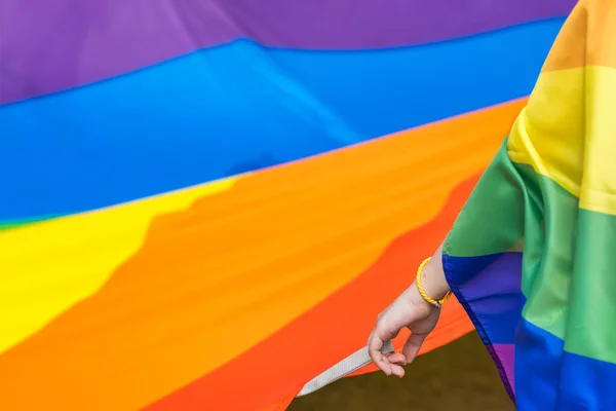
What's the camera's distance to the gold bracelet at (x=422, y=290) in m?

1.219 meters.

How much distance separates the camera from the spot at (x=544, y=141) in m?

Approximately 1.041 meters.

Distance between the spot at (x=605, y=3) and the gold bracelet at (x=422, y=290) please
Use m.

Roughly 0.425 meters.

